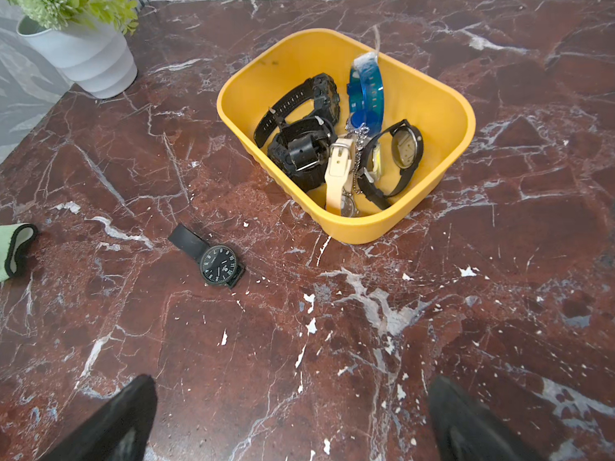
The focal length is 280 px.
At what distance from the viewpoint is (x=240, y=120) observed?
33.9 centimetres

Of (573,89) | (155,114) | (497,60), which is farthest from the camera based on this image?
(155,114)

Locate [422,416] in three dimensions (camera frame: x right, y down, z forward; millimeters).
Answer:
(84, 128, 212)

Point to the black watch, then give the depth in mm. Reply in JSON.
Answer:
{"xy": [218, 265], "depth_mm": 280}

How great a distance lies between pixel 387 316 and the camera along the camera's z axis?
24.6 centimetres

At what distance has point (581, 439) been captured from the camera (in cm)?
19.6

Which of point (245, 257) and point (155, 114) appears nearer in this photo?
point (245, 257)

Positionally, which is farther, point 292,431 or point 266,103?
point 266,103

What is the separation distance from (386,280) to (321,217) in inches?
3.44

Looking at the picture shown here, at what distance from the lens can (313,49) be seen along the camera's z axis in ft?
1.133

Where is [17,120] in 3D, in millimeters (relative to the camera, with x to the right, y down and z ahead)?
(-567, -201, 504)

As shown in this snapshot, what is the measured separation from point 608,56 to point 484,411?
437 mm

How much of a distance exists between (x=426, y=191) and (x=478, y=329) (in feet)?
0.364

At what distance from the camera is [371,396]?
22.2cm

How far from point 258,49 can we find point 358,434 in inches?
19.62

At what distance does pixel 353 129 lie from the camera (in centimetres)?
32.0

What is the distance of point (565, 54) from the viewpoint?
0.338 m

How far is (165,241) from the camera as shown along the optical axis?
0.316 m
